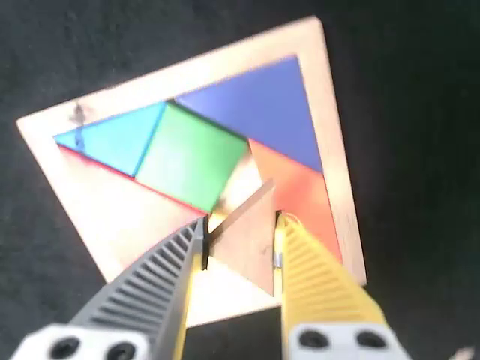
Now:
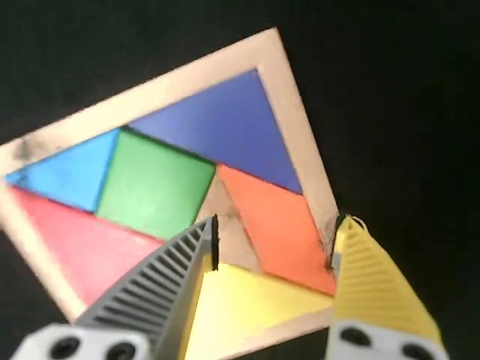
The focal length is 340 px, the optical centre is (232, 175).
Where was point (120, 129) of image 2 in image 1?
[167, 102]
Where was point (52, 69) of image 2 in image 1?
[107, 41]
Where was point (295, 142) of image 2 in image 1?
[323, 124]
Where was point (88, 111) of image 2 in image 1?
[137, 81]
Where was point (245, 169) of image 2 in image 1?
[275, 146]
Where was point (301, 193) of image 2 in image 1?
[320, 171]
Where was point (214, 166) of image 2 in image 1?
[246, 143]
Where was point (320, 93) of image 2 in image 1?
[351, 81]
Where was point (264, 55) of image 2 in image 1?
[304, 43]
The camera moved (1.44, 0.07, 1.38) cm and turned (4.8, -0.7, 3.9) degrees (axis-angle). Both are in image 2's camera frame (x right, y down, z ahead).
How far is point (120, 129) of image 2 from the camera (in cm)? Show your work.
Match in image 1: (167, 102)
Lens distortion: small
With the camera's turn undone = (167, 102) rotated by (-4.8, 0.7, -3.9) degrees = (168, 136)
Disparity in x = 168 - 120 = 48 px
Pixels from centre = 168 - 232 = -64 px
Depth = (focal length × move right - pixels from centre × move ahead) / disparity = (340 × 1.44 - (-64) × 1.38) / 48 = (489.6 - (-88.32)) / 48 = 577.92 / 48 = 12.0 cm
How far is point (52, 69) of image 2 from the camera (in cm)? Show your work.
Match in image 1: (107, 41)
Lens distortion: small
With the camera's turn undone = (107, 41) rotated by (-4.8, 0.7, -3.9) degrees = (107, 82)
Disparity in x = 107 - 52 = 55 px
Pixels from centre = 107 - 232 = -125 px
Depth = (focal length × move right - pixels from centre × move ahead) / disparity = (340 × 1.44 - (-125) × 1.38) / 55 = (489.6 - (-172.5)) / 55 = 662.1 / 55 = 12.0 cm
